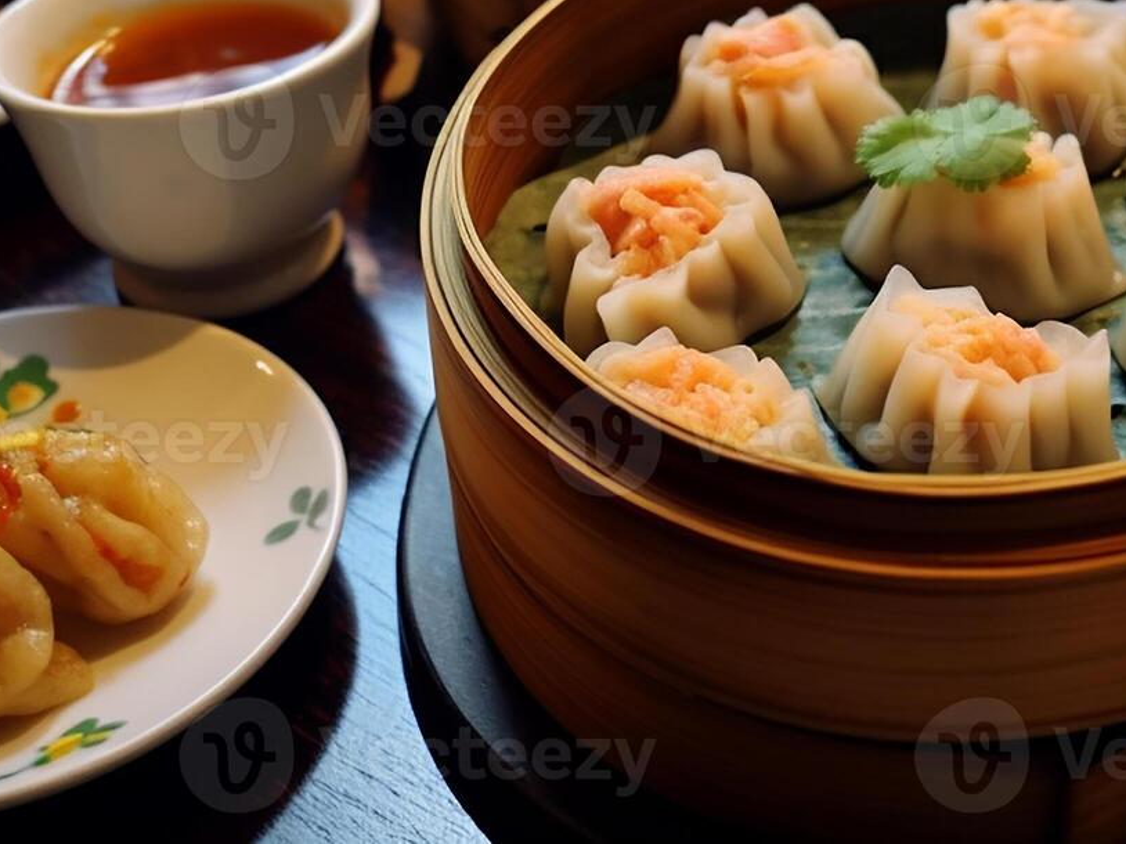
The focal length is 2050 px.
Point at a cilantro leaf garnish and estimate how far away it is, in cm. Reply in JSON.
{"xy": [948, 144], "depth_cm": 39.9}
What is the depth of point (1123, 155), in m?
0.440
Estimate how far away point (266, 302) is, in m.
0.449
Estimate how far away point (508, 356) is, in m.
0.331
